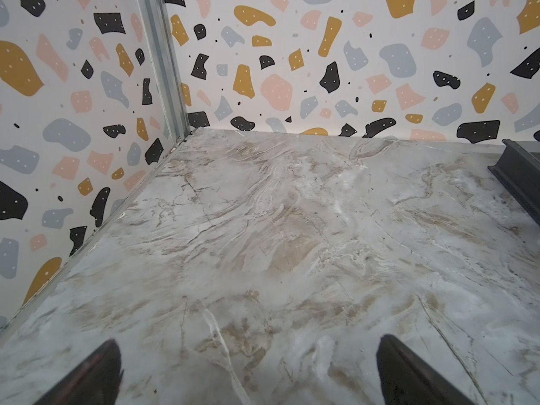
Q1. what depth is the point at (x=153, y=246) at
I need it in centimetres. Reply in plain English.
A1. The depth is 26.9 cm.

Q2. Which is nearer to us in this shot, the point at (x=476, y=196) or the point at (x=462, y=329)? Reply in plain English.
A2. Should be the point at (x=462, y=329).

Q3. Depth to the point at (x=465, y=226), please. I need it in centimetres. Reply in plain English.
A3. Approximately 29.1 cm.

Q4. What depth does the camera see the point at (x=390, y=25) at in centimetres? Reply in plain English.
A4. Somewhere near 39.3 cm.

